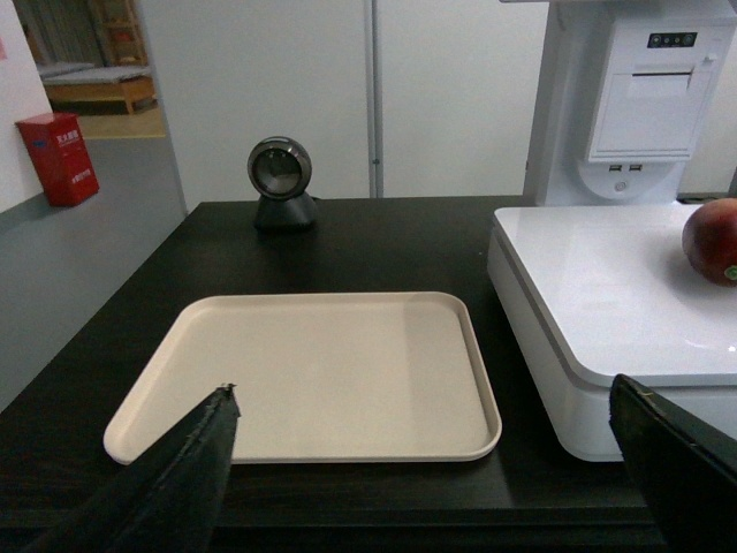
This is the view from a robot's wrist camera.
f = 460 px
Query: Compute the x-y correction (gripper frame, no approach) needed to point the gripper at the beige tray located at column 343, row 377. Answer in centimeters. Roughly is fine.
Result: It's 4 centimeters left and 21 centimeters down.
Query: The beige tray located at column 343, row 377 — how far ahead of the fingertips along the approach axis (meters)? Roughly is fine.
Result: 0.25 meters.
